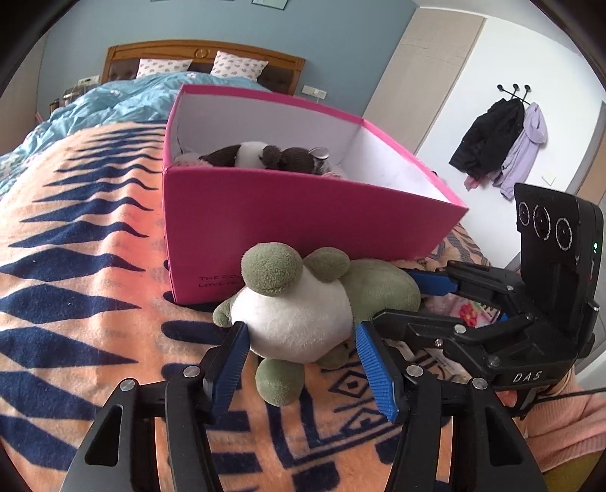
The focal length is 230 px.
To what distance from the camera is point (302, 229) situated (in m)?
0.134

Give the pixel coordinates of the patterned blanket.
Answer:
(83,288)

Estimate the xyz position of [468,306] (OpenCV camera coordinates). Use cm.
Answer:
(16.9, 4.1, 19.4)

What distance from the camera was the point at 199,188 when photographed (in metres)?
0.086

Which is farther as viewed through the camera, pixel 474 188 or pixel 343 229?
pixel 474 188

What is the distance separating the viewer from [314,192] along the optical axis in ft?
0.374

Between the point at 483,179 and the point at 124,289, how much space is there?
1794mm

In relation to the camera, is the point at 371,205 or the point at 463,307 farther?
the point at 463,307

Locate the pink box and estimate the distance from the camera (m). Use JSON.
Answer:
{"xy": [303, 223], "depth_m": 0.131}

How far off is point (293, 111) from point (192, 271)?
27.6 cm

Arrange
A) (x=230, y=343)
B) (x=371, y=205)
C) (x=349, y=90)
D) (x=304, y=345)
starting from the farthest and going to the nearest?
(x=349, y=90), (x=371, y=205), (x=304, y=345), (x=230, y=343)

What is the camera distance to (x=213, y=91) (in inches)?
8.35

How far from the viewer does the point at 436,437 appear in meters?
0.043

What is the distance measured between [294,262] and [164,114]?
0.909 metres

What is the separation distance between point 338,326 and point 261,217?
0.230ft

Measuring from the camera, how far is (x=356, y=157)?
359mm

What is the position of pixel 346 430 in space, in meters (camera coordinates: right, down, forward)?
(0.029, 0.111, 0.128)

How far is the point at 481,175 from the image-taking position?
108.3cm

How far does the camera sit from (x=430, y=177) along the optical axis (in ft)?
0.829
